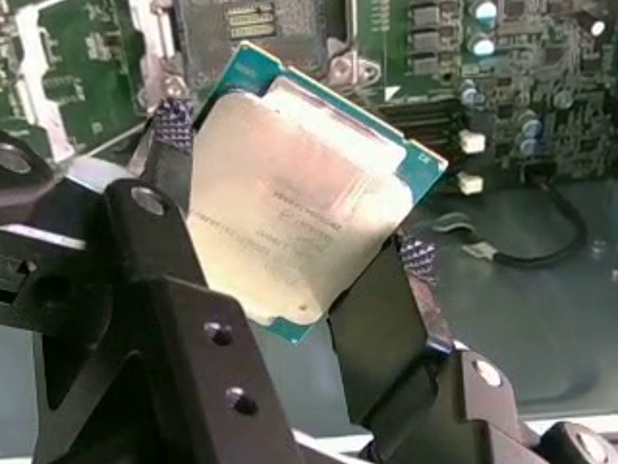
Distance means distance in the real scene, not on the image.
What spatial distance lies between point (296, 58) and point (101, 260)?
9.09 inches

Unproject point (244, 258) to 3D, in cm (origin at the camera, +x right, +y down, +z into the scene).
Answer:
(-1.3, 0.5, 15.2)

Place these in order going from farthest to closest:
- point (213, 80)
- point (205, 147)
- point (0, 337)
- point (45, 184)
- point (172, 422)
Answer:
1. point (213, 80)
2. point (0, 337)
3. point (205, 147)
4. point (45, 184)
5. point (172, 422)

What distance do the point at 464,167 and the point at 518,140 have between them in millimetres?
30

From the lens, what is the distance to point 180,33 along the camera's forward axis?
1.014 ft

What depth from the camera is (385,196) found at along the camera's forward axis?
0.482 ft

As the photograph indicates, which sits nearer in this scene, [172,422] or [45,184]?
[172,422]

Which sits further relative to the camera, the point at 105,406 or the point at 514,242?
the point at 514,242

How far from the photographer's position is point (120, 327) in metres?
0.091

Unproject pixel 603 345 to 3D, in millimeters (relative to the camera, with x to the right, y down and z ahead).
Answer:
(102, 40, 277)

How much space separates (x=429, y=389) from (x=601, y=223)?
23.1 cm

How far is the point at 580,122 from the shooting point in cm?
34.9

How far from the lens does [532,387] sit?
263mm

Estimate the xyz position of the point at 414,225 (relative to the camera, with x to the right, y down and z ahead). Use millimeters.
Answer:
(46, -3, 354)

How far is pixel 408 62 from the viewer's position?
0.327 metres

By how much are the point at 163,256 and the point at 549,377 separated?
20.1 centimetres

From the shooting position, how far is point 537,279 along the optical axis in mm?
312

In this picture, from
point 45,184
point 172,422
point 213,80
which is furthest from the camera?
point 213,80

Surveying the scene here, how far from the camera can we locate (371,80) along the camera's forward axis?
1.080ft

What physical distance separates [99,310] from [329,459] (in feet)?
0.131

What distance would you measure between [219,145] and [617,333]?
195 mm

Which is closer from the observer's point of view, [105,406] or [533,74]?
[105,406]

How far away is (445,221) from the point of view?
13.69 inches
